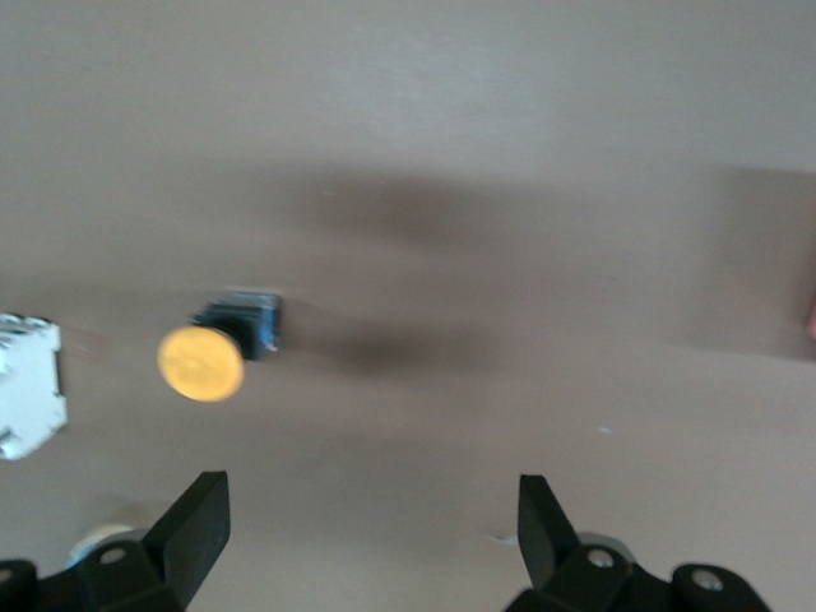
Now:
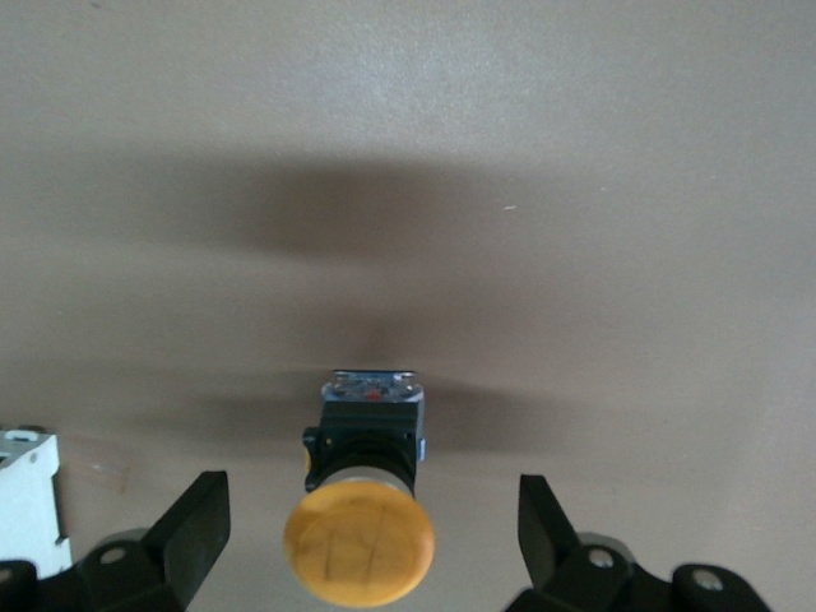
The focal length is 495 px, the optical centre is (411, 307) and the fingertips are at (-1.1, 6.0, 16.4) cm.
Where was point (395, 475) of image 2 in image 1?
[230, 336]
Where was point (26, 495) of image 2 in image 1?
[36, 356]
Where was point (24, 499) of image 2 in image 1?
[35, 358]
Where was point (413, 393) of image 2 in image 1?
[268, 304]
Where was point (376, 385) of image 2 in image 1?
[247, 299]
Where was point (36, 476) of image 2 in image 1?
[44, 347]
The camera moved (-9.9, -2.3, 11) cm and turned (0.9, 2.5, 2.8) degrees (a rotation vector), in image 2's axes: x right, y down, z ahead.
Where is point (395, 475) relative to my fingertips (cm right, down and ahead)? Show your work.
In image 1: (230, 336)
Lens distortion: small
Without the rotation = (230, 336) rotated by (-0.9, -2.5, -2.8) degrees = (207, 354)
Disparity in x = 207 - 395 = -188 px
Pixels from centre = 207 - 411 = -204 px
Depth = (focal length · move right - pixels from centre · move ahead) / disparity = (495 · (-9.9) - (-204) · 11) / (-188) = (-4900.5 - (-2244)) / (-188) = -2656.5 / (-188) = 14.1 cm
Right of the camera = (x - centre x) · depth / focal length = (395 - 411) · 14.1 / 495 = -0.5 cm
Down from the camera = (y - centre y) · depth / focal length = (475 - 307) · 14.1 / 495 = 4.8 cm
Offset = (right, down, depth) - fingertips = (-0.5, 4.8, 14.1) - (-1.1, 6.0, 16.4) = (0.6, -1.2, -2.3) cm
If I closed now, would that point be between the fingertips? maybe
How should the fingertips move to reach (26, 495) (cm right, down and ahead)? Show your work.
In image 1: (36, 356)
Lens distortion: small
Without the rotation = (36, 356) rotated by (-0.9, -2.5, -2.8) degrees = (3, 385)
Disparity in y = 385 - 495 = -110 px
Pixels from centre = 385 - 307 = 78 px
Depth = (focal length · move down - pixels from centre · move ahead) / disparity = (495 · (-2.3) - 78 · 11) / (-110) = (-1138.5 - 858) / (-110) = -1996.5 / (-110) = 18.1 cm
Right of the camera ≈ -14.2 cm
Down from the camera ≈ 7.0 cm
Offset = (right, down, depth) - fingertips = (-14.2, 7.0, 18.1) - (-1.1, 6.0, 16.4) = (-13.1, 1.0, 1.7) cm
If I closed now, would that point be between the fingertips? no
